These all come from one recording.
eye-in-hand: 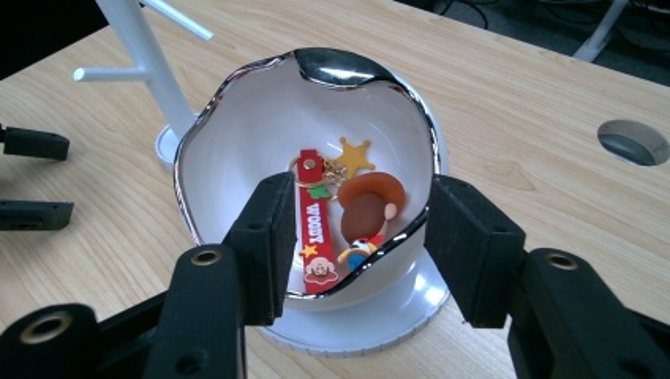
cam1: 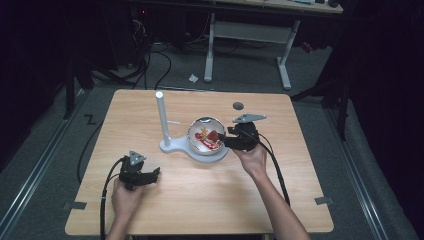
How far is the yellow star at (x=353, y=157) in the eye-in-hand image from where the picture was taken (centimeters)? 23.0
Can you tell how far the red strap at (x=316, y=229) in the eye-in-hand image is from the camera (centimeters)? 20.3
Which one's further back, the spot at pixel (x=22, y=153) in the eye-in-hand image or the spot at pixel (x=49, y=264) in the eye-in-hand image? spot at pixel (x=22, y=153) in the eye-in-hand image
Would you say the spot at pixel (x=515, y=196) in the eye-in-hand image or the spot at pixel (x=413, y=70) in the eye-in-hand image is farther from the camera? spot at pixel (x=413, y=70) in the eye-in-hand image
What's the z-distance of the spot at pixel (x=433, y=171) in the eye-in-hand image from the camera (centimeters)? 14.6
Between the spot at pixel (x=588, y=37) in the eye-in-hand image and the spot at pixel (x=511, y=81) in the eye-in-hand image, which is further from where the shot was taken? spot at pixel (x=588, y=37) in the eye-in-hand image
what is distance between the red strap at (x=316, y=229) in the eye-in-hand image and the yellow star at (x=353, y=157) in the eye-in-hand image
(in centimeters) 5.8
